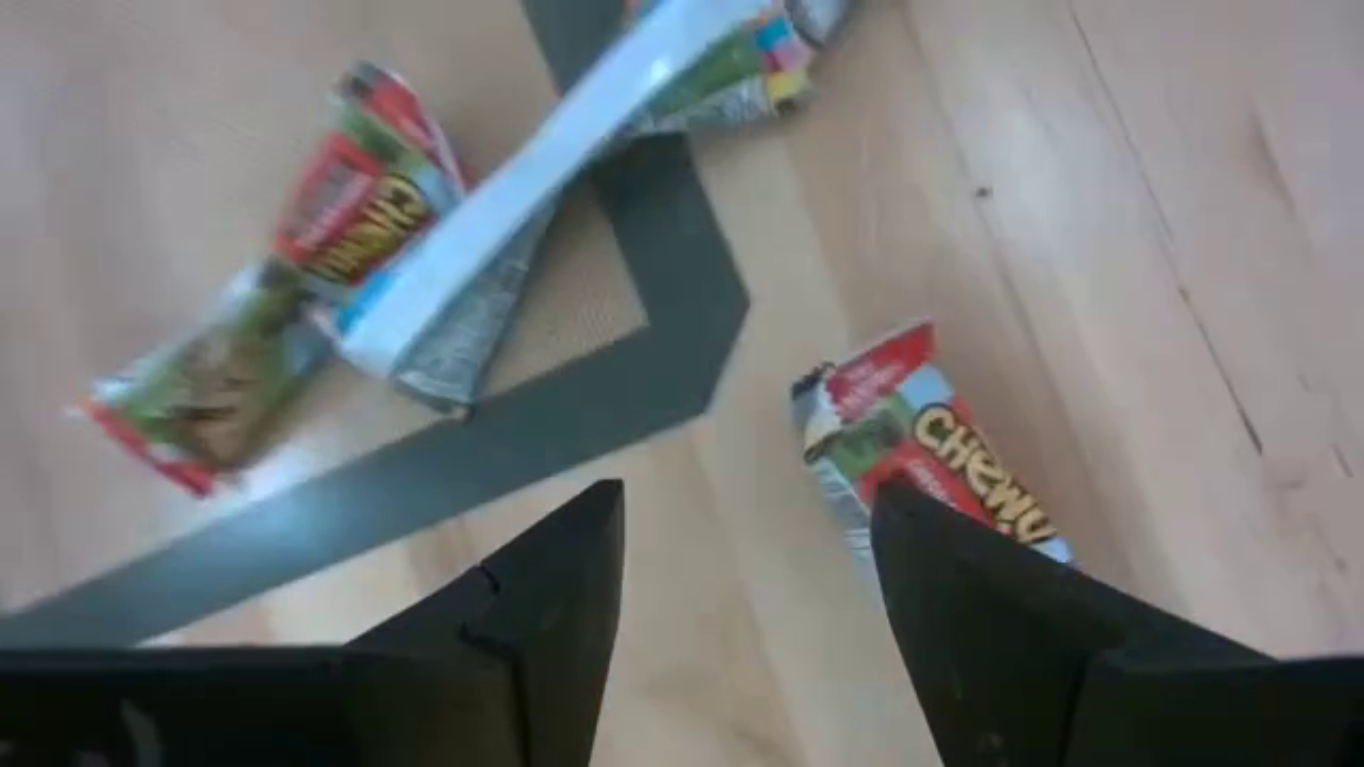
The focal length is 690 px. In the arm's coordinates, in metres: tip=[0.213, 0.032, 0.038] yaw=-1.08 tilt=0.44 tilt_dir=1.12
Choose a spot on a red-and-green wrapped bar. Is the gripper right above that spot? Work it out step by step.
Red-and-green wrapped bar: at (936, 474)
Where the gripper would land: (793, 464)
Offset right in the image ≈ 0.030 m
Offset up in the image ≈ 0.002 m
Image right, in the arm's axes = (cos(yaw), sin(yaw)) = (cos(-1.08), sin(-1.08)) = (0.471, -0.882)
Image up, in the arm's axes = (-sin(yaw), cos(yaw)) = (0.882, 0.471)
Move = offset right × image right + offset up × image up = 0.030 × (0.471, -0.882) + 0.002 × (0.882, 0.471) = (0.016, -0.026) m
New position = tip + move = (0.213, 0.032) + (0.016, -0.026) = (0.229, 0.006) m
Length of the move = √(0.016² + (-0.026)²) = 0.031 m
Lined up (within 0.02 m)? 0.031 ≥ 0.02, so no
